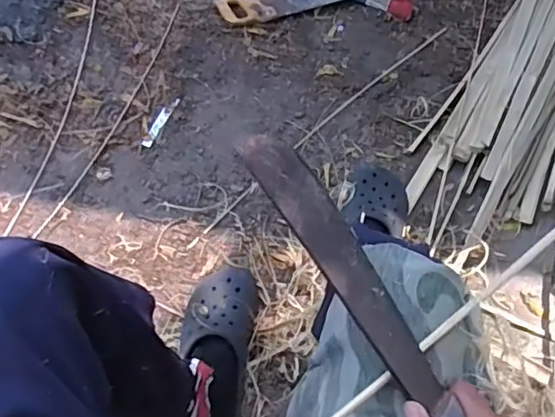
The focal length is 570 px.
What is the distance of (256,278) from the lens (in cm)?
104.7

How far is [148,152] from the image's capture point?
1265 mm

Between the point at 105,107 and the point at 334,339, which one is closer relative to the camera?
the point at 334,339

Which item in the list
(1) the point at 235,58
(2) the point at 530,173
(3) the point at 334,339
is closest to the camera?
(3) the point at 334,339

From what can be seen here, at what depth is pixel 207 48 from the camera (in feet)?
4.744

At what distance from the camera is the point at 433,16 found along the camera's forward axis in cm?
147.6

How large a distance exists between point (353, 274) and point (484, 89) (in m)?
1.015

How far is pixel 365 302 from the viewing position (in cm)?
44.4

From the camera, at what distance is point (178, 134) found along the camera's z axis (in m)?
1.297

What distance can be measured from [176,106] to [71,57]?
0.302 meters

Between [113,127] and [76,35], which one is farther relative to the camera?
[76,35]

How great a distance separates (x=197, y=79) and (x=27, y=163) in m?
0.423

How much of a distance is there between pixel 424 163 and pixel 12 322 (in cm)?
94.4

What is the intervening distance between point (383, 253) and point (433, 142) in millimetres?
803

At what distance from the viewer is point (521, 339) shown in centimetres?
99.5

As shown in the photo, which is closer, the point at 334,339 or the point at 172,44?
the point at 334,339

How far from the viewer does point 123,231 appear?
3.753 feet

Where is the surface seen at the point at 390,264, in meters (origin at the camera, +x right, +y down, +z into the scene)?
(0.100, 0.049, 0.495)

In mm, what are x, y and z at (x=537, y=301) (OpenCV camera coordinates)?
(493, 176, 1036)

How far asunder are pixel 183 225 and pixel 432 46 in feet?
2.617

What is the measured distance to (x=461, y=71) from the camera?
1399 millimetres

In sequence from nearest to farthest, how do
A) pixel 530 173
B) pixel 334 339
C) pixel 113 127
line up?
pixel 334 339 → pixel 530 173 → pixel 113 127

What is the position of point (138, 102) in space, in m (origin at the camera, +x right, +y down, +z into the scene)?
(-0.321, -0.247, 1.348)
